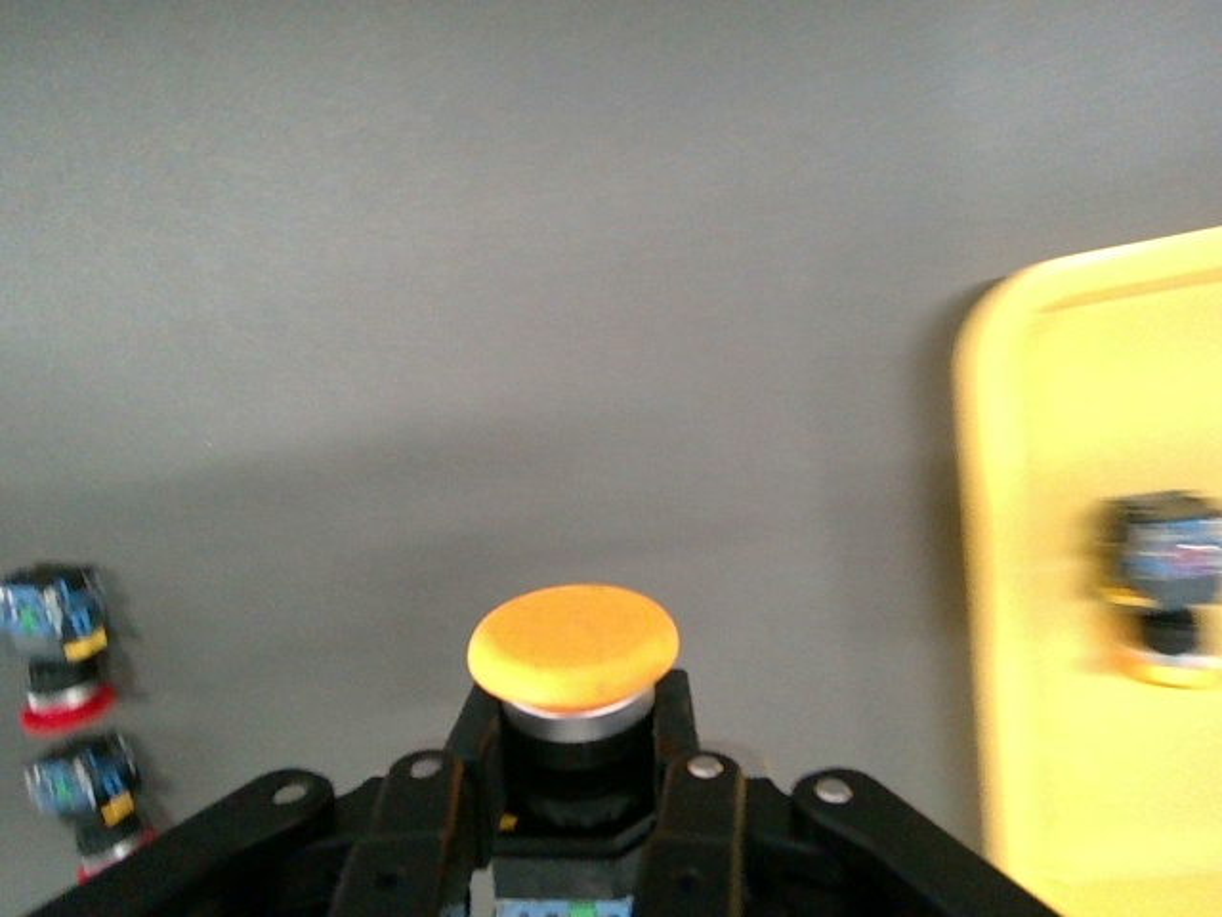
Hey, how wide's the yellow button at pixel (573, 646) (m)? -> about 0.040 m
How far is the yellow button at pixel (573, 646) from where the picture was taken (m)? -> about 0.139 m
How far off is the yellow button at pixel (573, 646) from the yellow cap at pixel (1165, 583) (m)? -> about 0.265 m
